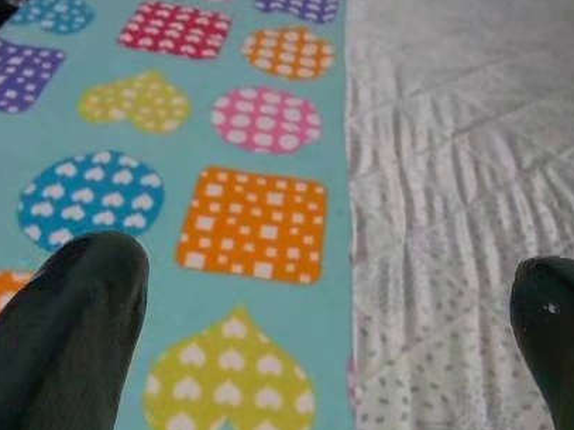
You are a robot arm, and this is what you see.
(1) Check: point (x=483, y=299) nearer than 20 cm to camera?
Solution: No.
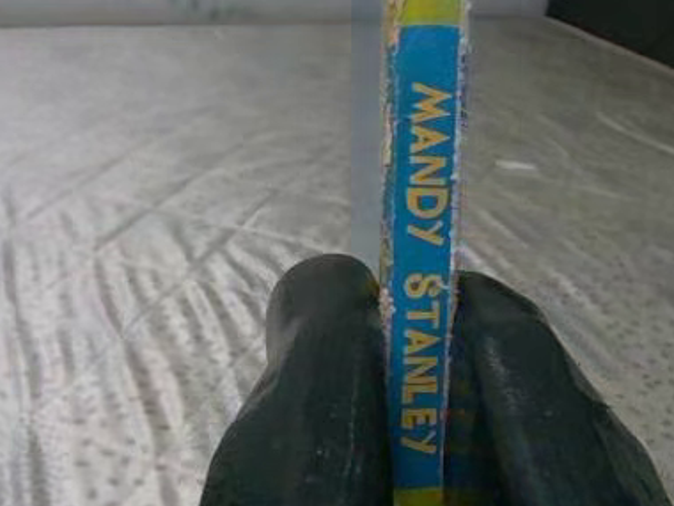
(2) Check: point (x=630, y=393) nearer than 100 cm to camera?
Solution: Yes.
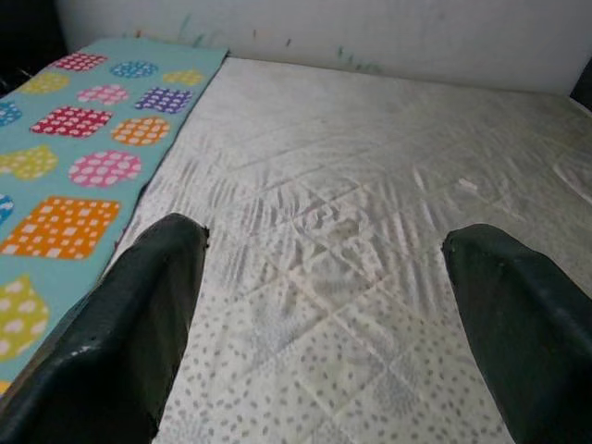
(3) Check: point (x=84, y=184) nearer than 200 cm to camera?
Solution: Yes.
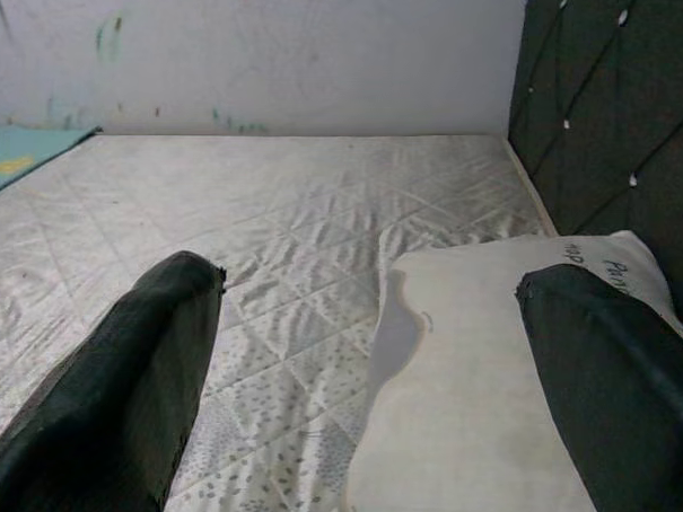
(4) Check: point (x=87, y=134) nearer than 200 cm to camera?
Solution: Yes.
